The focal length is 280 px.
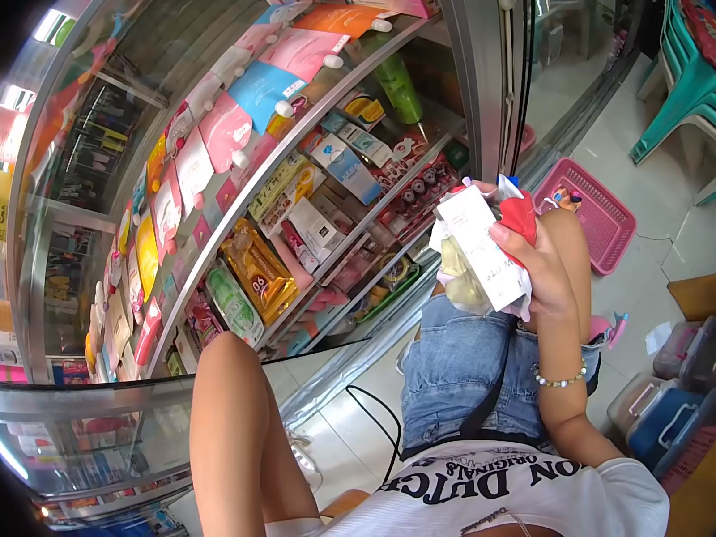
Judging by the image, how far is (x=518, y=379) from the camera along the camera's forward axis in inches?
13.32

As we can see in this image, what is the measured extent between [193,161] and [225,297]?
0.909 feet

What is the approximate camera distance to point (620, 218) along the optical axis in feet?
1.685

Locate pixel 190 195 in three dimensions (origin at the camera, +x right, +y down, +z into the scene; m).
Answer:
(-0.180, -0.077, 0.248)

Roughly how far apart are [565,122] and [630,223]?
392 millimetres

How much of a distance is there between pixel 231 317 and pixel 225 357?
0.293 meters

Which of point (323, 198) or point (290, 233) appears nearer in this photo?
point (290, 233)

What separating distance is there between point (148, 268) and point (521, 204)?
16.18 inches

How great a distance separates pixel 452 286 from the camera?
9.74 inches

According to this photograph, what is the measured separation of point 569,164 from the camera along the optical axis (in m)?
0.576

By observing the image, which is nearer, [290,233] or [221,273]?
[290,233]

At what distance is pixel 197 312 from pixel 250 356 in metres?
0.351

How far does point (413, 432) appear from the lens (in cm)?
38.2

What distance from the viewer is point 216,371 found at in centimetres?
18.6

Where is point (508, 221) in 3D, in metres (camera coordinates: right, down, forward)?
(0.116, -0.038, 0.188)

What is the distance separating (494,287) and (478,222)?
0.057 metres

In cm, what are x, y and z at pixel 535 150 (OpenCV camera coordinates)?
(53.7, -37.1, 66.3)

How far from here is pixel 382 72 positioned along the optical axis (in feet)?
0.936

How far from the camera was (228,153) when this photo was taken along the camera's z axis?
22.6cm

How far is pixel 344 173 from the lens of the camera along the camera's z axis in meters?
0.310
